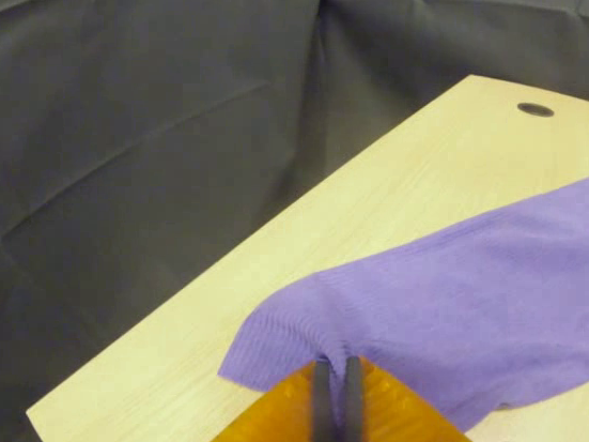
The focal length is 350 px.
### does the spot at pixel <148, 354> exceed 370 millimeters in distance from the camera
no

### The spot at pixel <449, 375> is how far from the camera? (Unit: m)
0.140 meters

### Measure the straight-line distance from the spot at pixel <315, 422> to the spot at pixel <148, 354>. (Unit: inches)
5.8 inches

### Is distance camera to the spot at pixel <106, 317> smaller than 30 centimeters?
no

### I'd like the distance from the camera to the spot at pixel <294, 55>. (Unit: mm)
852 millimeters

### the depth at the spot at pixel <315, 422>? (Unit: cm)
9.2 centimeters

